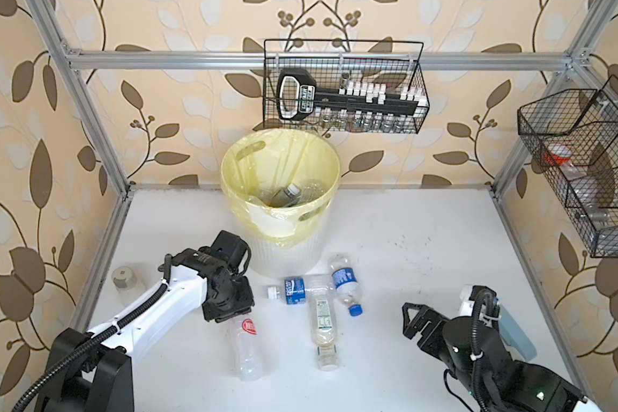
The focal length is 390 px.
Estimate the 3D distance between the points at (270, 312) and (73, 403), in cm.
54.1
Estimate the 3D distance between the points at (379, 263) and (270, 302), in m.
0.315
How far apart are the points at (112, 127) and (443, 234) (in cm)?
97.3
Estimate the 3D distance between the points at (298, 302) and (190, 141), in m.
0.554
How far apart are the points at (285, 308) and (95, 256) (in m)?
0.581
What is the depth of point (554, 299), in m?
1.014
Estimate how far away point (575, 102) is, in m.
0.938
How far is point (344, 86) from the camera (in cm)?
82.2
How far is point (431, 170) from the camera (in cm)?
121.2
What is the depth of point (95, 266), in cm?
110.5
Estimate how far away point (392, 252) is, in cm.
108.0
